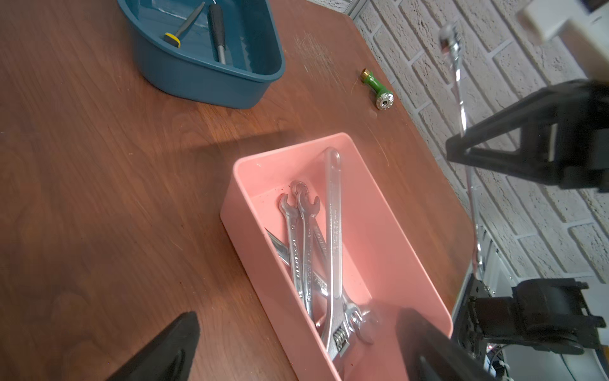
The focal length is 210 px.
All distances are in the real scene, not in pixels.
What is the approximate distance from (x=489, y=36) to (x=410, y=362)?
71.4 centimetres

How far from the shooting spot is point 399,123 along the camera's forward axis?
1.796 feet

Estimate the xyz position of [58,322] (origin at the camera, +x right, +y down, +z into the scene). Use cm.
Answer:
(-15.8, 7.9, 13.8)

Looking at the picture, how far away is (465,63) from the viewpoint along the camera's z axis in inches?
21.68

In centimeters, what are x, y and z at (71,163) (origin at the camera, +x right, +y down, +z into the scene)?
(-18.4, -2.1, 17.0)

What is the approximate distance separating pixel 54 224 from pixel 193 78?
16.1 centimetres

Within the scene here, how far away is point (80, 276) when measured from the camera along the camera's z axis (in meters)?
0.150

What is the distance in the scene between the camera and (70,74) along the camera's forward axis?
192 mm

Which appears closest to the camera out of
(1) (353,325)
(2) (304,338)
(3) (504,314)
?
(2) (304,338)

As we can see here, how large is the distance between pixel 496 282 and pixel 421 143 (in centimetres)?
37.6

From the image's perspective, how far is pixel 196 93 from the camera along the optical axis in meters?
0.237

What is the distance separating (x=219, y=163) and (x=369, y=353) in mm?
262

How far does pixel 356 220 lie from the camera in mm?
269

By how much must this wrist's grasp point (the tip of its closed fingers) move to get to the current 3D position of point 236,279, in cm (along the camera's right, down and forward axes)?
(-6.2, 2.8, 10.8)

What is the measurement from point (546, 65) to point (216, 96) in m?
0.691

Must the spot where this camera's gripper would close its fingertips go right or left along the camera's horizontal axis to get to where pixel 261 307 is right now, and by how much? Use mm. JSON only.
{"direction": "left", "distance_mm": 39}

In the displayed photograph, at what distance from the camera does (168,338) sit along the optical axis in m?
0.072

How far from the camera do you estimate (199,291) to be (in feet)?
0.604

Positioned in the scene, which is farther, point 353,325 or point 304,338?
point 353,325

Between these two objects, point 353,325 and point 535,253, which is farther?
point 535,253

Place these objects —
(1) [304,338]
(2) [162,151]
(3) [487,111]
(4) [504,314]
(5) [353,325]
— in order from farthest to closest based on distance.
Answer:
(3) [487,111] → (4) [504,314] → (5) [353,325] → (2) [162,151] → (1) [304,338]

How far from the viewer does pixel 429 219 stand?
1.476ft

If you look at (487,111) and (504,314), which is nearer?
(504,314)

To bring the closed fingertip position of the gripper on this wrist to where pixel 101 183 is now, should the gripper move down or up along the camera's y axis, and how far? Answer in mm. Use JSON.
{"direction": "up", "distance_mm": 57}

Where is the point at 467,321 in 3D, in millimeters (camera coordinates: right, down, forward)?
(299, 218, 383)

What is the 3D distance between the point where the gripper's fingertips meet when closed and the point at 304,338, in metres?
0.084

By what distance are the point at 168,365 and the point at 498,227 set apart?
2.664ft
